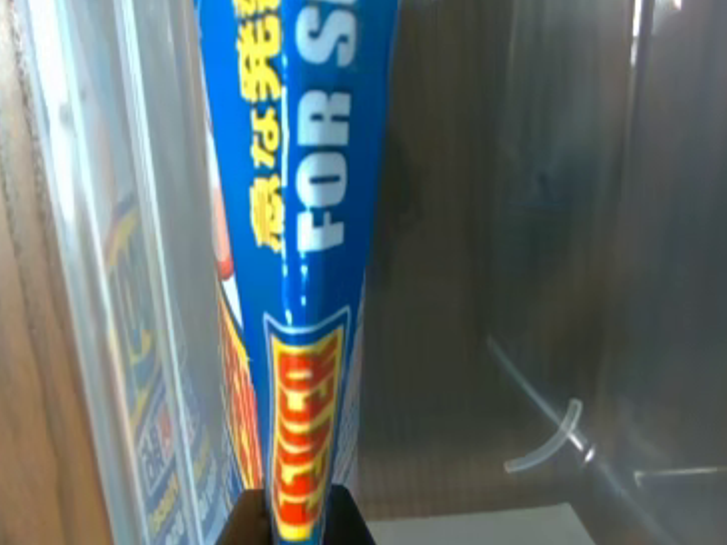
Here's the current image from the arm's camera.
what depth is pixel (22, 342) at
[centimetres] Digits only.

17.8

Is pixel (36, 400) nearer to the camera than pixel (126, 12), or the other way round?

pixel (126, 12)

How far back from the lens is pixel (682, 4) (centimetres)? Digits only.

17.7

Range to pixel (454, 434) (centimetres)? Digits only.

20.2

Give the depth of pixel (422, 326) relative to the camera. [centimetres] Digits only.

19.1

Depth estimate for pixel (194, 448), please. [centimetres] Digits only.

18.7

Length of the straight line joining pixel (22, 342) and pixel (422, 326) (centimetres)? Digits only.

11.6

